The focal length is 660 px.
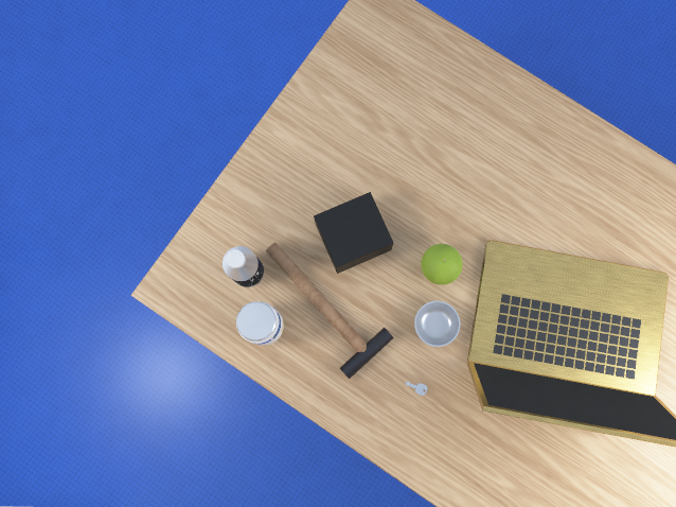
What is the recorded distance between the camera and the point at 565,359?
3.933ft

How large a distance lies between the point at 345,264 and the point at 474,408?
0.35m

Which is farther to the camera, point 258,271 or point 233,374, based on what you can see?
point 233,374

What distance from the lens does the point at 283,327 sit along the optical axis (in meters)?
1.22

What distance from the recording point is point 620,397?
1.14 meters

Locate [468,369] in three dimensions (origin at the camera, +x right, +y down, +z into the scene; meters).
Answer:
(0.235, 0.208, 1.177)

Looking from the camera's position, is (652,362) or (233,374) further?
(233,374)

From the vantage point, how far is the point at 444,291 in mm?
1238

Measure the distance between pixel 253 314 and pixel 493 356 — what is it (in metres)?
0.44

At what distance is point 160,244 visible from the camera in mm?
1891

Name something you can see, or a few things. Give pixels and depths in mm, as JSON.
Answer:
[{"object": "box", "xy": [353, 232], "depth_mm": 1185}, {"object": "jar", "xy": [260, 322], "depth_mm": 1124}, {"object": "laptop", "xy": [572, 344], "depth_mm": 1202}, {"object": "hammer", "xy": [332, 315], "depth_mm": 1208}]

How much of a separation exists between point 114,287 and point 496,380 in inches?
46.13

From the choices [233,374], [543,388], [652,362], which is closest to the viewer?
[543,388]

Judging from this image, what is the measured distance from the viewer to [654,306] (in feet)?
3.98

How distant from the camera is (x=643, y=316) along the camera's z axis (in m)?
1.21

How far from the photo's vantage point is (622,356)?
1197 mm

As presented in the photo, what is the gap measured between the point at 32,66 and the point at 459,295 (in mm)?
1491

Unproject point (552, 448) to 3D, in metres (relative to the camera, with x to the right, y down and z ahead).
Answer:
(0.390, 0.353, 1.182)
